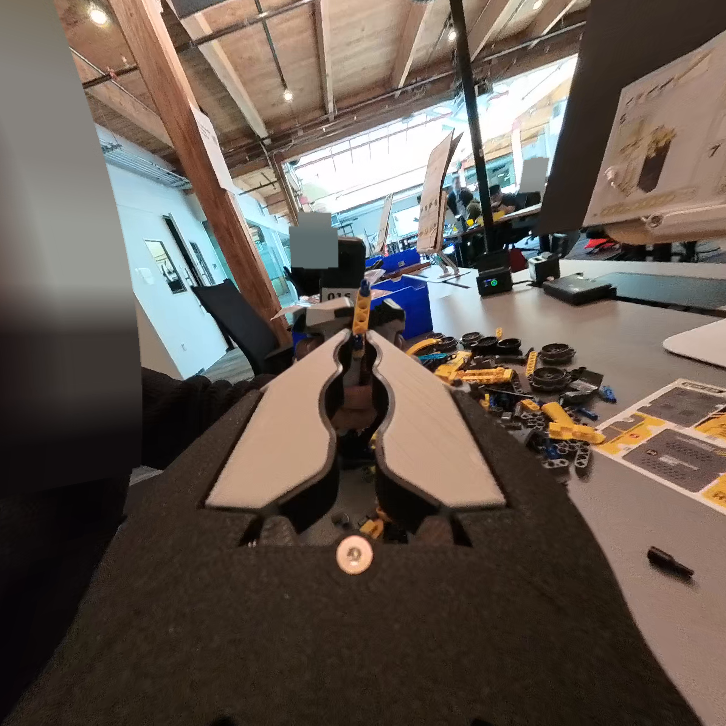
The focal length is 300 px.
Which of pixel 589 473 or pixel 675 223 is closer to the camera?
pixel 589 473

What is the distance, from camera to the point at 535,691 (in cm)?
3.9

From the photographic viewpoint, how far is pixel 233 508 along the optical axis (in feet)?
0.208

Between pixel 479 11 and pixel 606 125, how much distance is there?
21.177 feet

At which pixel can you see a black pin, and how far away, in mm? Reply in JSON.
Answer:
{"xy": [667, 565], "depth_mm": 156}

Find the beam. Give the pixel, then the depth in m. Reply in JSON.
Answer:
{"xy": [361, 312], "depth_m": 0.144}

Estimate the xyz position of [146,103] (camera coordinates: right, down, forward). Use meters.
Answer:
(-2.728, -3.272, 3.839)

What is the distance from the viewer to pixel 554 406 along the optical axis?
27.6 centimetres

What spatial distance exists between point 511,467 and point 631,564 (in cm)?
16.6

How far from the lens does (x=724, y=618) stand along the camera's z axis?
0.446ft

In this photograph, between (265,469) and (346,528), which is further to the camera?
(346,528)

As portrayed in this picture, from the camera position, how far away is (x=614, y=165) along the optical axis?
1.025 feet

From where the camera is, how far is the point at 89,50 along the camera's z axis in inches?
113.20

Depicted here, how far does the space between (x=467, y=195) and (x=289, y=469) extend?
4.998 meters

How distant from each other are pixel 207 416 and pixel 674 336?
22.29 inches

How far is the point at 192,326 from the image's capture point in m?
4.576

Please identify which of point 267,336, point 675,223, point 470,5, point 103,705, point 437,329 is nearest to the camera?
point 103,705

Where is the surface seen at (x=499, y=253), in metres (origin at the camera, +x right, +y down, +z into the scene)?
(0.334, -0.268, 0.744)

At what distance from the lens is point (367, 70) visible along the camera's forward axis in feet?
15.975
